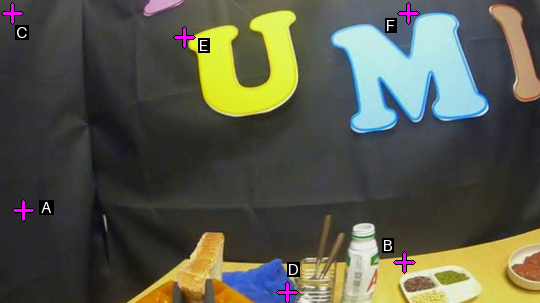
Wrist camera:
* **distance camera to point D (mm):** 504
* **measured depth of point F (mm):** 646
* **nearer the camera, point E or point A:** point A
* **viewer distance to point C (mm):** 598
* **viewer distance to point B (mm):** 663
